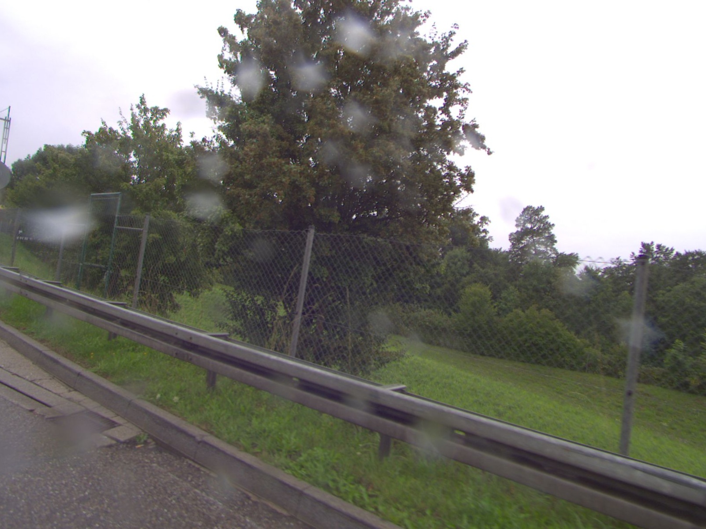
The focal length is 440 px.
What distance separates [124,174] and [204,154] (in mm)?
12358

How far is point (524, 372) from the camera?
36773mm

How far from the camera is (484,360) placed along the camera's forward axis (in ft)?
129

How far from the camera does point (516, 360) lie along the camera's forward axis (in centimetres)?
3950

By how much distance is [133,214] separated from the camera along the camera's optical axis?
59.7 ft

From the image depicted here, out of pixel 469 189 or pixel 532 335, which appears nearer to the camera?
pixel 469 189

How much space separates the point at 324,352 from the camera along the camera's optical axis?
397 inches

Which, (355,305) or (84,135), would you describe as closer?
(355,305)

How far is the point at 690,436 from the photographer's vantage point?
2807 centimetres

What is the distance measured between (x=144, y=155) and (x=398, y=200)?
48.4 ft

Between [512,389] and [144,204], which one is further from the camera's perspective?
[512,389]

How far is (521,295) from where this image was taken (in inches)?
2374

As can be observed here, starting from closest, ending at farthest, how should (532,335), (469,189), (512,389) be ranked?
(469,189) → (512,389) → (532,335)

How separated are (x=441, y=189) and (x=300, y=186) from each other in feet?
11.0

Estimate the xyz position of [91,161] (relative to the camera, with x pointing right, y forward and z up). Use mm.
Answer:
(-11344, 18499, 4318)

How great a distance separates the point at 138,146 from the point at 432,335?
3254 centimetres

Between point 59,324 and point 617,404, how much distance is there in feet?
118

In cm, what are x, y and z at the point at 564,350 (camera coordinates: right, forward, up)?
(1794, 3771, -708)

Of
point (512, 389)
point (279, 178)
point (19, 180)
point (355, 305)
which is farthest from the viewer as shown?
point (19, 180)

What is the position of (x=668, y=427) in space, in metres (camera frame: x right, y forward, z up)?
(20.81, 29.49, -10.37)

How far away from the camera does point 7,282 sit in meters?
6.74

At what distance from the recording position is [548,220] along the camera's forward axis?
2633 inches

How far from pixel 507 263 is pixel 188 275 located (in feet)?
198
